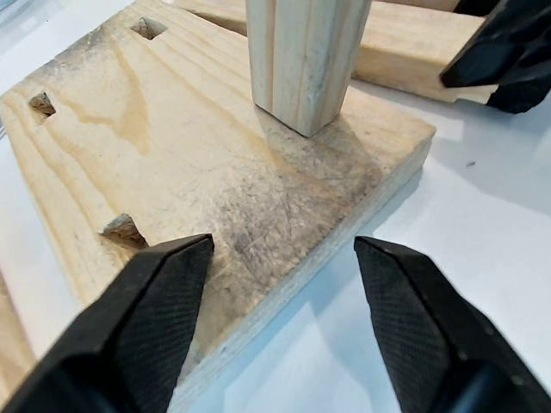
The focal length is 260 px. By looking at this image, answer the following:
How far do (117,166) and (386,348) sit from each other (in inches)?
5.22

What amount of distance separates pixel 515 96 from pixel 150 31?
0.862 feet

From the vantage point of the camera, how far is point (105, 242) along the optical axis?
105mm

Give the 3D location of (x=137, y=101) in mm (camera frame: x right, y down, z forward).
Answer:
(-79, -68, 144)

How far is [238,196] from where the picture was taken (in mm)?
106

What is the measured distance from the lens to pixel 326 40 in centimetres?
9.3

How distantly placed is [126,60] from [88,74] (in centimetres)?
2.6

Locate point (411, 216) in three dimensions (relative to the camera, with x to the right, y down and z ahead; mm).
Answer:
(64, -4, 128)

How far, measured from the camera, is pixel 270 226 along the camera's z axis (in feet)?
0.32

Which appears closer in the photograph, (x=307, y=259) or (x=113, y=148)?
(x=307, y=259)

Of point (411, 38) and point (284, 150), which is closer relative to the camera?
point (284, 150)

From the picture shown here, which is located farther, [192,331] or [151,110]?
[151,110]

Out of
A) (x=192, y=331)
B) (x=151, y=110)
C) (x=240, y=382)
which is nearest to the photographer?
(x=192, y=331)

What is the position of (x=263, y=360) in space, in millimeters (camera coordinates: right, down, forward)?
(-7, 55, 106)

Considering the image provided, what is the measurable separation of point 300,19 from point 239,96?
52mm

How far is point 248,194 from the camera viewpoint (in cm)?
10.6

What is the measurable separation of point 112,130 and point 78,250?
0.07 m

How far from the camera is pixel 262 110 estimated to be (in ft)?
0.42

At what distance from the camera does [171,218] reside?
10.6cm

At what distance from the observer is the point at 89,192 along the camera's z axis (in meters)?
0.12

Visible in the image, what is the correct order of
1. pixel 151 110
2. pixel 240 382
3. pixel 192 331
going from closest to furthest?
1. pixel 192 331
2. pixel 240 382
3. pixel 151 110

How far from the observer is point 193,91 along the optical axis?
0.467 ft

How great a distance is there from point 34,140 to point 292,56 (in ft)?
0.48
